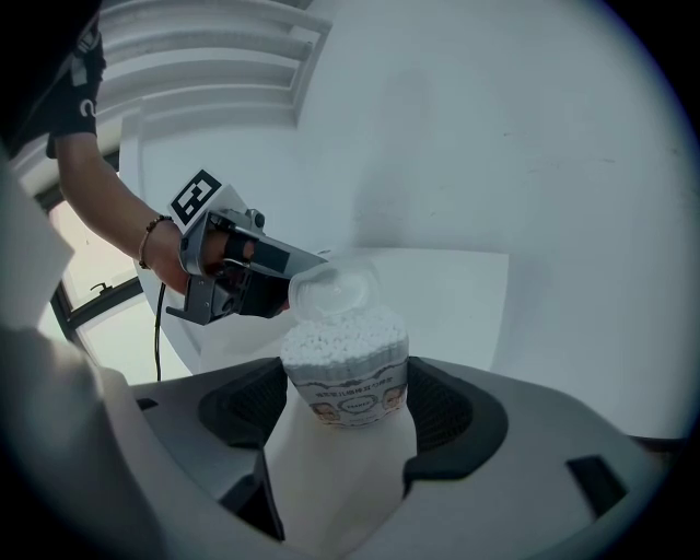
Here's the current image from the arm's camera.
Q1. Does the spot at (451, 241) or the cotton swab container at (343, 368) sit farther from the camera?
A1. the spot at (451, 241)

Q2. Does the spot at (400, 163) or the spot at (422, 282) sit farther from the camera?
A2. the spot at (400, 163)

Q3. Does the spot at (399, 152) or the spot at (311, 225) sit farther from the camera?
A3. the spot at (311, 225)

Q4. Does the spot at (408, 280) or the spot at (409, 305) sit farther from the camera?
A4. the spot at (408, 280)

Q5. Estimate the true distance between the spot at (400, 163) and the cotton swab container at (343, 368). Report lengths in millimeters.
A5. 650 mm

